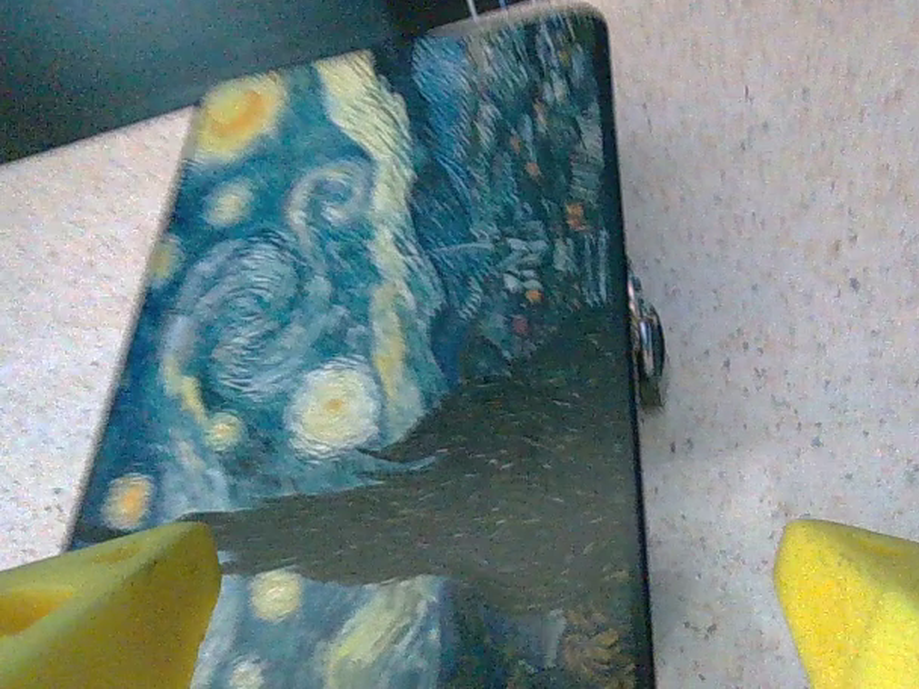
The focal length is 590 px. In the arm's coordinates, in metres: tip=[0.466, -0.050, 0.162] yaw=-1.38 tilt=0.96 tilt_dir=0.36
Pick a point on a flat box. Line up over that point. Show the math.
Flat box: at (393, 312)
Going straight down, the gripper lands at: (549, 583)
Error right in the image ≈ -0.045 m
Error up in the image ≈ 0.080 m
Image right, in the arm's axes = (cos(yaw), sin(yaw)) = (cos(-1.38), sin(-1.38)) = (0.190, -0.982)
Image up, in the arm's axes = (-sin(yaw), cos(yaw)) = (0.982, 0.190)
Move = error right · image right + error up · image up = -0.045 · (0.190, -0.982) + 0.080 · (0.982, 0.190) = (0.070, 0.059) m
New position = tip + move = (0.466, -0.050) + (0.070, 0.059) = (0.536, 0.009) m
Length of the move = √(0.070² + 0.059²) = 0.092 m
Lined up before moving (within 0.02 m)? 0.092 ≥ 0.02, so no
